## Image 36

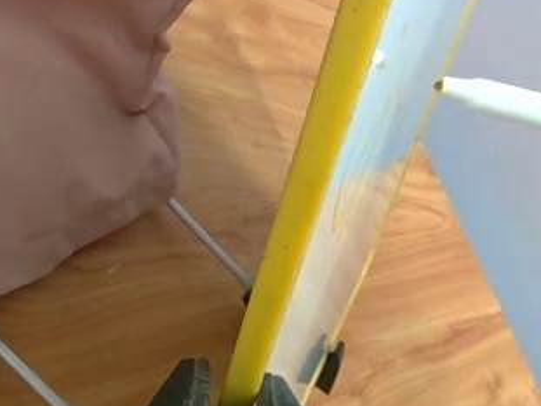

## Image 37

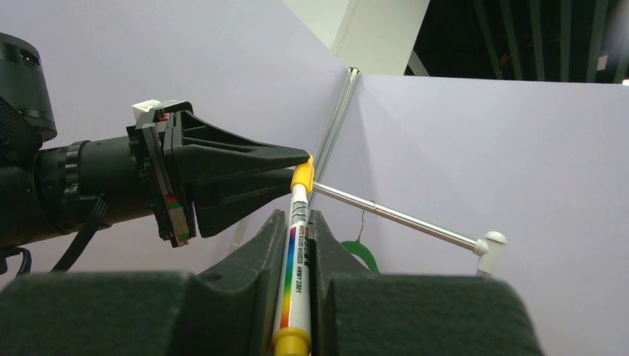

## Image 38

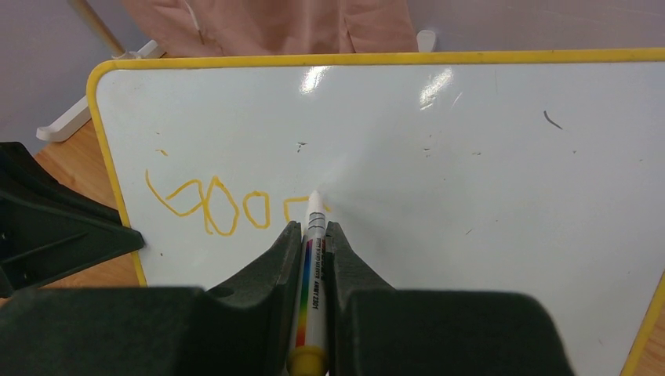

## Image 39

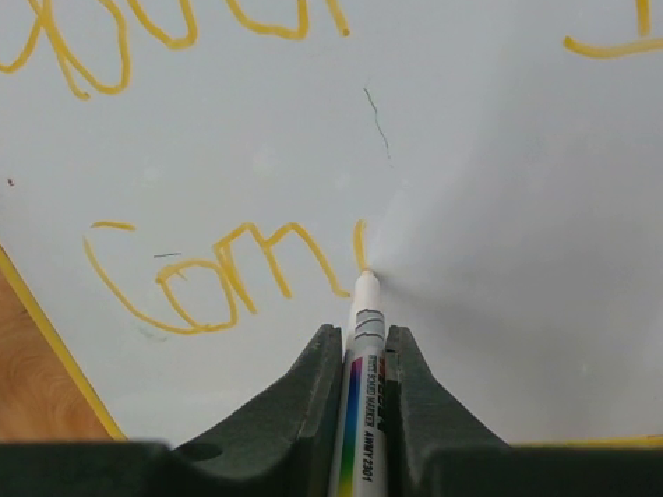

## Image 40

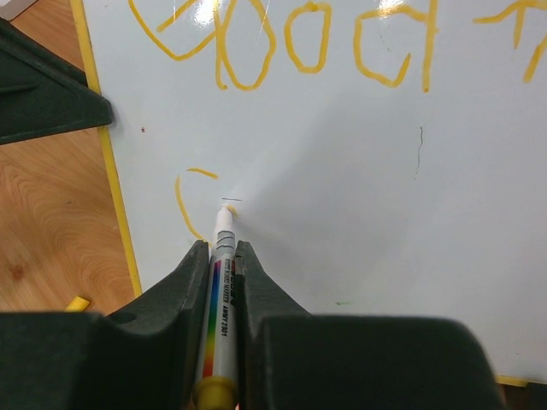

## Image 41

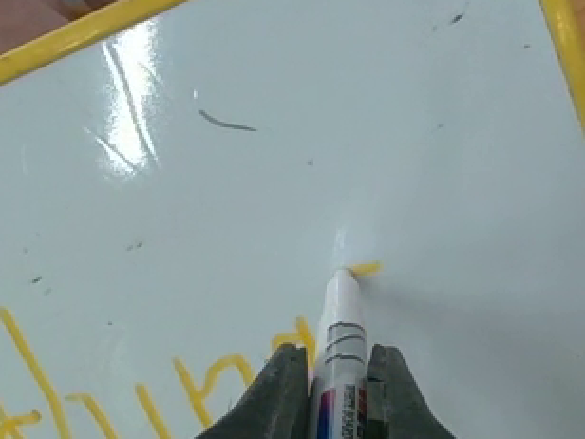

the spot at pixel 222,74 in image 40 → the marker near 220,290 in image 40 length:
0.10 meters.
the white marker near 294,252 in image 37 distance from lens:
0.11 meters.
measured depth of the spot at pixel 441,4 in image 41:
0.18 meters.
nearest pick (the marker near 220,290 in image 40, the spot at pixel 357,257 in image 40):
The marker near 220,290 in image 40.
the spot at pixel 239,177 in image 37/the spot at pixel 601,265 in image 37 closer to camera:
The spot at pixel 239,177 in image 37.
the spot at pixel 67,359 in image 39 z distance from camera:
0.26 meters.
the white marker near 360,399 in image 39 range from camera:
0.11 meters.
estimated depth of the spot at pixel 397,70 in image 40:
0.15 meters.
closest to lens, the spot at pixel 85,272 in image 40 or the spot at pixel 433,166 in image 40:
The spot at pixel 433,166 in image 40.
